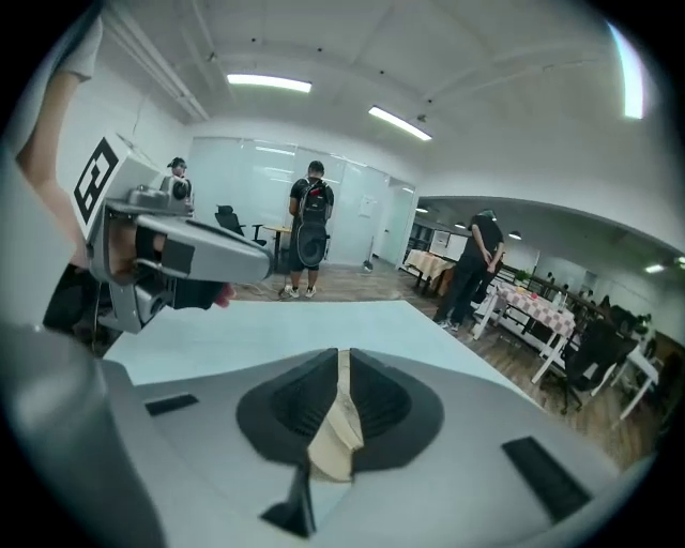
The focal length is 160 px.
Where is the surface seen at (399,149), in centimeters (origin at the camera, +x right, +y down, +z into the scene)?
(136.9, -291.0, 316.0)

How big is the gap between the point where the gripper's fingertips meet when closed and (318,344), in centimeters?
24.4

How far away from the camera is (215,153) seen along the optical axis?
2.180 metres

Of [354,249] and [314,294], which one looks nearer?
[314,294]

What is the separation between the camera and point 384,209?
3947mm

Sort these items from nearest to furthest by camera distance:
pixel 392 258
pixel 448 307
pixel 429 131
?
pixel 448 307, pixel 429 131, pixel 392 258

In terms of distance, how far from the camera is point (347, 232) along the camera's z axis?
3.580 meters

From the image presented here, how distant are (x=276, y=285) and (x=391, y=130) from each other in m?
4.088

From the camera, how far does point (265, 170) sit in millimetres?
2627

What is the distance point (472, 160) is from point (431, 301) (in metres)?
3.013

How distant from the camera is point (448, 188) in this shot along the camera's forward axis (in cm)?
298.4

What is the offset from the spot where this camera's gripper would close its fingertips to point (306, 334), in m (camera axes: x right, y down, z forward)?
(-0.072, 0.087, 0.237)

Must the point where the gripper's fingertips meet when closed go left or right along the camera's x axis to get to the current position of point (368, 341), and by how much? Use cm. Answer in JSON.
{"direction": "right", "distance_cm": 7.0}

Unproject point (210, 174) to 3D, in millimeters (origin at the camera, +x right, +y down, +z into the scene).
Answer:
(-2509, -1856, 2292)

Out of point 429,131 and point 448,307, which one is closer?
point 448,307

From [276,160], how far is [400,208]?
315.8 cm

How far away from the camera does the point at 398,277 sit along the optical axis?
11.693ft

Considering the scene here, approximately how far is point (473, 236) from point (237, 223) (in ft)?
11.051

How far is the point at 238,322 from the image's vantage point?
318mm

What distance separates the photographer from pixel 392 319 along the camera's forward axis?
466 millimetres

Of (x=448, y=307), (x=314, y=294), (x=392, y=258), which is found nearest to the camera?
(x=448, y=307)

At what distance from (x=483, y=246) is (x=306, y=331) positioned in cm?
202.3

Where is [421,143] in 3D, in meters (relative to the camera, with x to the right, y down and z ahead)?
(2.004, -3.245, 3.204)

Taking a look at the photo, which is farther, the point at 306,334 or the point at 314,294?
the point at 314,294

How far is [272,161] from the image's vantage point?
2.593m

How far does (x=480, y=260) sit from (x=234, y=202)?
3.991 m

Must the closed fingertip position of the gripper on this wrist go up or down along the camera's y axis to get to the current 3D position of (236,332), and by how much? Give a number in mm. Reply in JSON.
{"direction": "down", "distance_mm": 74}
